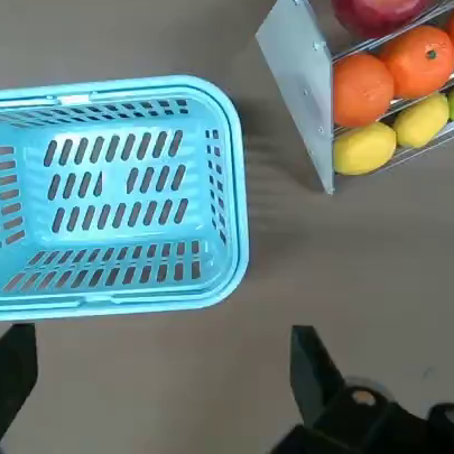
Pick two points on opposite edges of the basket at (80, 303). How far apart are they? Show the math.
Physical size ≈ 23.2 cm
Opposite edges: (74, 84), (92, 315)
Size in pixels = √((92 − 74)² + (315 − 84)²) = 232 px
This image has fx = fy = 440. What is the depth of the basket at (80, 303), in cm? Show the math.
Distance = focal length × physical size ÷ size in pixels = 440 × 23.2 ÷ 232 = 44.0 cm
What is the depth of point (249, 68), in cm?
58.5
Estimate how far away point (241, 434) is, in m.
0.655
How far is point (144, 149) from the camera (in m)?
0.601
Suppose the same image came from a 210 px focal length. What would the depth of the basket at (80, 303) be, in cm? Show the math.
Distance = focal length × physical size ÷ size in pixels = 210 × 23.2 ÷ 232 = 21.0 cm
